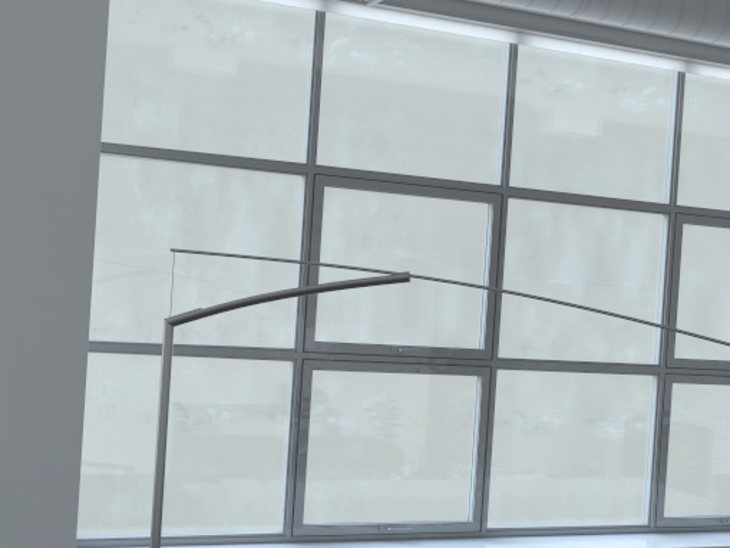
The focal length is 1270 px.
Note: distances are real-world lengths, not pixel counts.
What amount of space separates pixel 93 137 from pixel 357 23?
56.8 feet

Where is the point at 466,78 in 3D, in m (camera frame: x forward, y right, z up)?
(23.20, 1.86, 3.56)

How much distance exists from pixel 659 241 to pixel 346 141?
293 inches

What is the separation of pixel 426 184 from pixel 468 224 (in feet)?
57.5

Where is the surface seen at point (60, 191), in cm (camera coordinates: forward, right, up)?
(467, -108, 29)

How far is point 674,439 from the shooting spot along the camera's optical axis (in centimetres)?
2504

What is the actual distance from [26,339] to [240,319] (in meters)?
15.2

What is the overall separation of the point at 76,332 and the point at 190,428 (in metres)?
13.7

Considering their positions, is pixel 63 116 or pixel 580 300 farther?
pixel 580 300

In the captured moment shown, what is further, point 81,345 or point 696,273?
point 696,273

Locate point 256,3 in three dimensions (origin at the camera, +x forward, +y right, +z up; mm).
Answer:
(20783, -1720, 4319)

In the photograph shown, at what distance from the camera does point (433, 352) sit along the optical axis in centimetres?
554

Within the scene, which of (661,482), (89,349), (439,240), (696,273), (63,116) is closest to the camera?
(63,116)

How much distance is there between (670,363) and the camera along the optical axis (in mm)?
5985

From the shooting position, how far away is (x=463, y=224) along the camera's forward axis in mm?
23022

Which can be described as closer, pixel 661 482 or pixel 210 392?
pixel 661 482

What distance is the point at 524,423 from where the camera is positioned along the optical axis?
22015 millimetres

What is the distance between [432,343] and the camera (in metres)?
22.4

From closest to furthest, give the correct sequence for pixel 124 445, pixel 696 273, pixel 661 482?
pixel 661 482 → pixel 124 445 → pixel 696 273

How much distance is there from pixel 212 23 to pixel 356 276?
4.68 metres

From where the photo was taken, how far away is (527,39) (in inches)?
223

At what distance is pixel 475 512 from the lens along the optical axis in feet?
18.4

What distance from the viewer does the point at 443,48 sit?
23.1m
